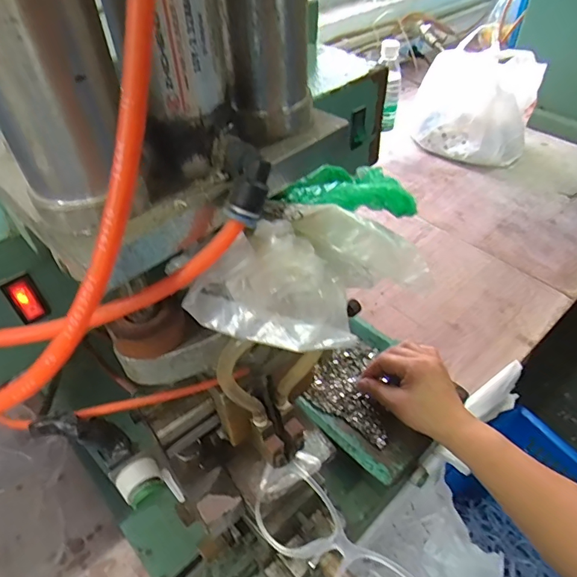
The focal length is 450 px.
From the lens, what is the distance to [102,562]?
459 mm

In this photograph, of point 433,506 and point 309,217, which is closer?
point 309,217

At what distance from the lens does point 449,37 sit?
1.228m

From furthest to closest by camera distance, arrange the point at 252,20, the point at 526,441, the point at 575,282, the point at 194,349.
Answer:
the point at 526,441 > the point at 575,282 > the point at 194,349 > the point at 252,20

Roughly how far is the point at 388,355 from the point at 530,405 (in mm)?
1242

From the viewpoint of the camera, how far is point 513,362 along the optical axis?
24.10 inches

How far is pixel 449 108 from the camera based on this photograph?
973 millimetres

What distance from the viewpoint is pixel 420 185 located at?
93.0cm

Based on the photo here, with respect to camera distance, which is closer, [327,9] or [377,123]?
[377,123]

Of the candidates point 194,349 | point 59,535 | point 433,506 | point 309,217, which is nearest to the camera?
point 309,217

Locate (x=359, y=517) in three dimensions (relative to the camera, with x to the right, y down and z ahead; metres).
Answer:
(0.070, 0.225, 0.442)

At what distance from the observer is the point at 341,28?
1.101 metres

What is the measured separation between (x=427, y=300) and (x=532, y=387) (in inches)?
41.01

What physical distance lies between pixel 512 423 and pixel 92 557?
79.1 centimetres

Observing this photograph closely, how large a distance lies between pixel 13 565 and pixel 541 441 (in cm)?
89.9

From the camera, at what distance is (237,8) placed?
0.162 meters

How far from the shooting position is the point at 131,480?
0.246 metres

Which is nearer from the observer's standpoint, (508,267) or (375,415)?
(375,415)

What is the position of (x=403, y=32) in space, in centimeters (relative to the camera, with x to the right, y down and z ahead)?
(32.0, -71.4, 124.9)

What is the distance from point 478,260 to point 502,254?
0.042 metres

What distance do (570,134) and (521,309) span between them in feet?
2.254

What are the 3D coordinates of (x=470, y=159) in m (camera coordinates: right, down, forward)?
(0.392, -0.277, 0.967)

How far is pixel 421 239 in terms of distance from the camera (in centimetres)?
81.9
